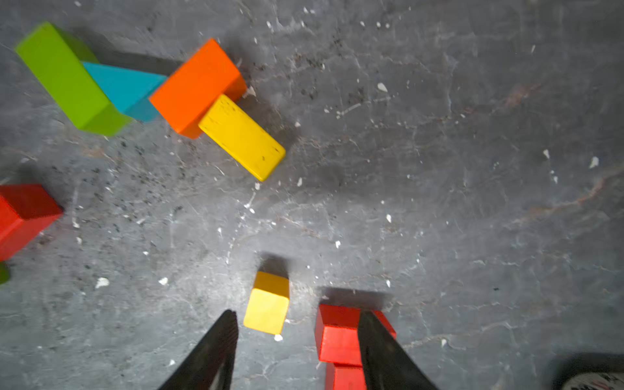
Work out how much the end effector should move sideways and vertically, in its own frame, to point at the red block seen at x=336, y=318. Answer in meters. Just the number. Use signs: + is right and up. [0.027, -0.079]
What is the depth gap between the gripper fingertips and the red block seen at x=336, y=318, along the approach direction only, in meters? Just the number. 0.058
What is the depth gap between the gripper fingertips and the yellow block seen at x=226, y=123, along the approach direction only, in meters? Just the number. 0.095
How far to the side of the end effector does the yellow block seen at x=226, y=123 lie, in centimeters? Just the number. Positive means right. -5.5
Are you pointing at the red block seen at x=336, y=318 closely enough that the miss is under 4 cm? no
